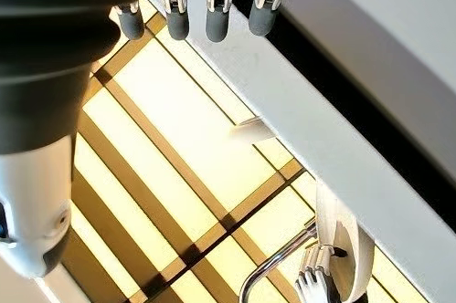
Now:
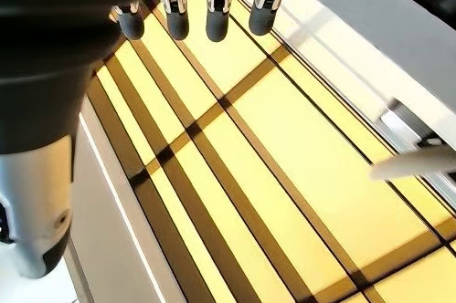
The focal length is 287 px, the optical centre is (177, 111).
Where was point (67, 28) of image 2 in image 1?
on the gripper
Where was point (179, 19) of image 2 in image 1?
on the gripper
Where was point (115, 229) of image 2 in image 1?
out of view
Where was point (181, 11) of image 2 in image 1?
on the gripper
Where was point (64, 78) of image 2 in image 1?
on the gripper
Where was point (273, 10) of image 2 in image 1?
on the gripper
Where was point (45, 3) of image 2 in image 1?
on the gripper
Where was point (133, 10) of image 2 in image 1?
on the gripper
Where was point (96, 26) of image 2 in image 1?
on the gripper
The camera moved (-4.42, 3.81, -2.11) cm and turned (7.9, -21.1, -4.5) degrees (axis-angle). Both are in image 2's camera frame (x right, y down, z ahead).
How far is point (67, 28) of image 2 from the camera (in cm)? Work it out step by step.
In image 1: it moves with the camera, so can't triangulate
Estimated depth ≈ 5.7 cm
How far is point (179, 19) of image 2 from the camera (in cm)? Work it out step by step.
In image 1: it moves with the camera, so can't triangulate
Estimated depth ≈ 17.6 cm
